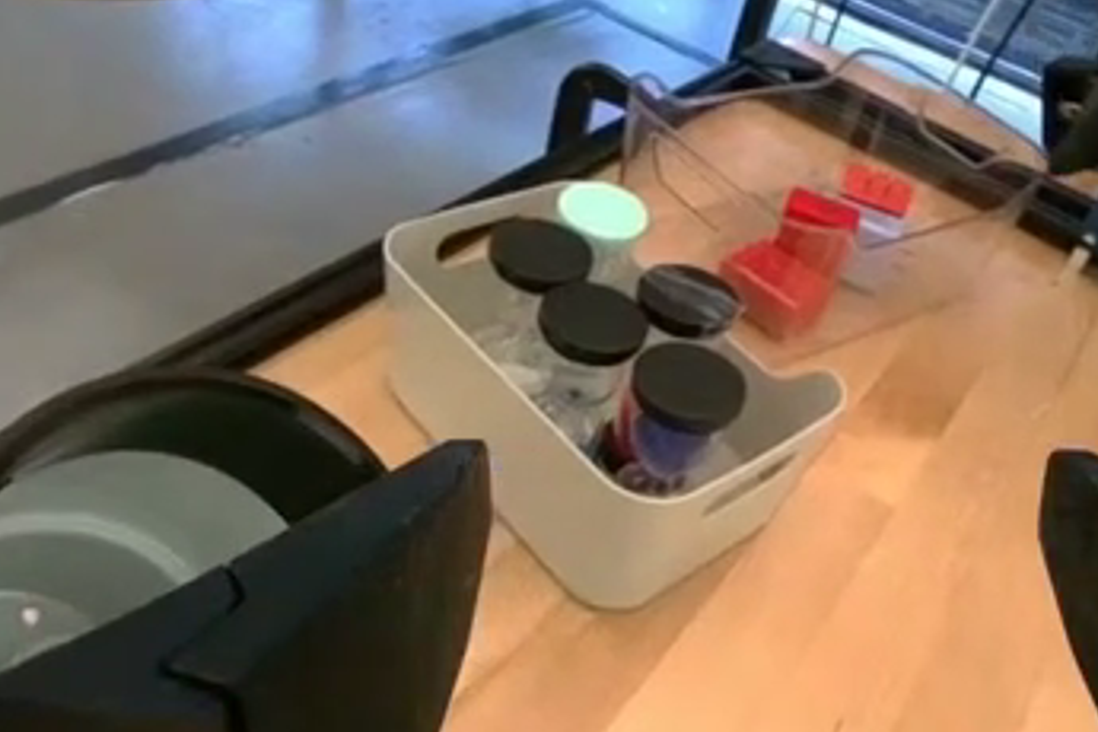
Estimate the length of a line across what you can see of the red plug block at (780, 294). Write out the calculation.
Actual span: about 6.6 cm
Endpoints: (723, 261), (819, 317)
Apparent span = sqrt((819 - 723)^2 + (317 - 261)^2) = 111 px
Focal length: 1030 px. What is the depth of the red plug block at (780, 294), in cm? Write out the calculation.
Distance = focal length * actual span / apparent span = 1030 * 6.6 / 111 = 61.2 cm
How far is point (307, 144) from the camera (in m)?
2.157
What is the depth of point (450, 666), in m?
0.095
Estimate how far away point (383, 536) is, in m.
0.080
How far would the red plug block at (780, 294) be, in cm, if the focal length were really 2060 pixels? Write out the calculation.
Distance = focal length * actual span / apparent span = 2060 * 6.6 / 111 = 122.5 cm
